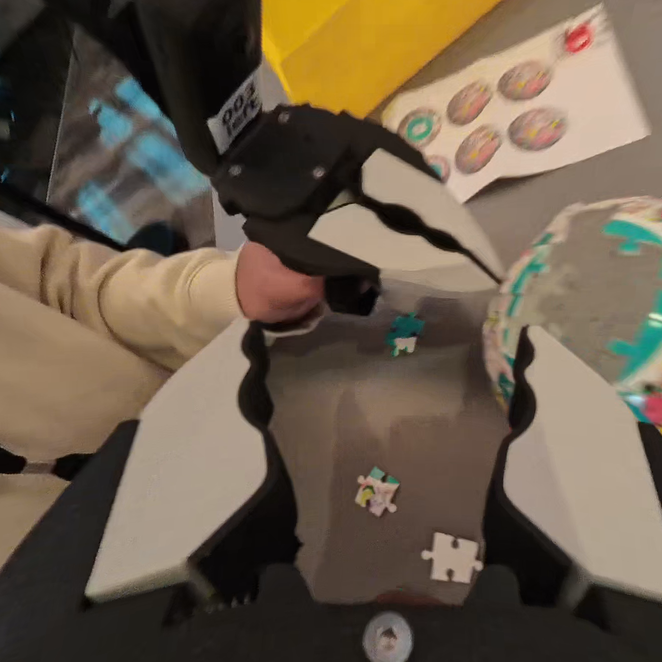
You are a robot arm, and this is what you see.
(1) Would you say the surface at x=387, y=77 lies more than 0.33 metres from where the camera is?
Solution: Yes.
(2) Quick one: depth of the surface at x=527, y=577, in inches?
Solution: About 2.5 inches.
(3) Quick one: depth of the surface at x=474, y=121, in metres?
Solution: 0.364 metres from the camera.
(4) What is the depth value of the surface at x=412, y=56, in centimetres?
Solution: Its depth is about 41.4 centimetres.
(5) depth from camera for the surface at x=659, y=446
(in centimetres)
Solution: Roughly 7.0 centimetres.
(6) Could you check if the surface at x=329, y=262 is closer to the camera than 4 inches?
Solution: No.
